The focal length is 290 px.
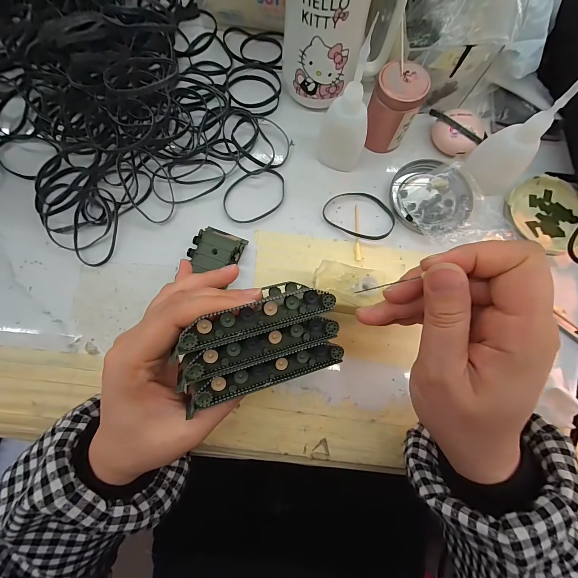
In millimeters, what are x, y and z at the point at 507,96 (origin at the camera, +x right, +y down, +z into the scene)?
(236, -208, 322)

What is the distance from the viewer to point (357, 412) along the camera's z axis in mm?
247

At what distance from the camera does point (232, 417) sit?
0.244 meters

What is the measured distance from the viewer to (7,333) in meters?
0.259

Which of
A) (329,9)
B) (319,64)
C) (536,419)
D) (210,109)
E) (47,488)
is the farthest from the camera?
(210,109)

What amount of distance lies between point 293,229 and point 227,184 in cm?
8.1

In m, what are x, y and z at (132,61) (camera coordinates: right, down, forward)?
(-0.154, -0.223, 0.289)

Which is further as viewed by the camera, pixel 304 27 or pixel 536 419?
pixel 304 27

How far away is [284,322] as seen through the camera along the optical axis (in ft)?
0.558

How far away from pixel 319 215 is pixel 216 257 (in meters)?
0.110

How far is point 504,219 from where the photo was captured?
28.4 centimetres

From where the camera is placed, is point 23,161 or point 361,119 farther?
point 23,161

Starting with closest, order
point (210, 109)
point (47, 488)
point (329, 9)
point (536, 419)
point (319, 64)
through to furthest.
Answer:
point (47, 488), point (536, 419), point (329, 9), point (319, 64), point (210, 109)

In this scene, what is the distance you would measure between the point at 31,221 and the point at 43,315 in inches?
3.69

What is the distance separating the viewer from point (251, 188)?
29.7 cm

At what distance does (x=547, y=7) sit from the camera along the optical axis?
275mm

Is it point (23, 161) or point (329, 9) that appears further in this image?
point (23, 161)

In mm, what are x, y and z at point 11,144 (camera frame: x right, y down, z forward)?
(-293, -152, 307)

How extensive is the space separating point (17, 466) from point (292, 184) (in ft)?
1.038

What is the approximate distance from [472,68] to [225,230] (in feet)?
0.937

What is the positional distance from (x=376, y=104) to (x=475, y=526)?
1.054ft

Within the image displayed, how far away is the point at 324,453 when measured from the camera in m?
0.238

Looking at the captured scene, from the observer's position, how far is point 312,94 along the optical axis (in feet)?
0.982
